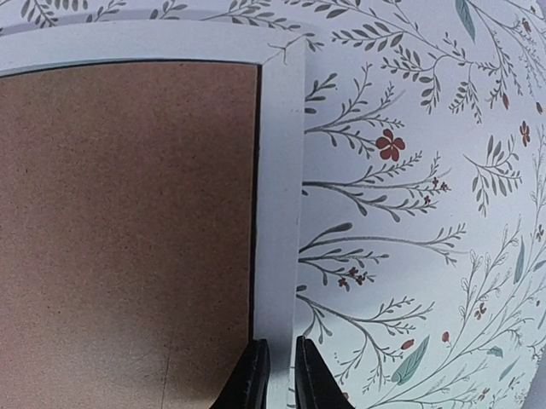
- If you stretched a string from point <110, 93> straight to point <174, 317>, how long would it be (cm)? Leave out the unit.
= 7.8
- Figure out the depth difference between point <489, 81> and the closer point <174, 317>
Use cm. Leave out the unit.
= 4.3
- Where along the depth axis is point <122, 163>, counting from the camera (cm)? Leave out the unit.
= 8.3
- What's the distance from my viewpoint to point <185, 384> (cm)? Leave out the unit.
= 9.2
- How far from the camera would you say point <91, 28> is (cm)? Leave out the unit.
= 7.5
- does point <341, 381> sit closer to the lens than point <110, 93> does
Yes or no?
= no
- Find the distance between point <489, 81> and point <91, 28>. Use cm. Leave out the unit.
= 20.3
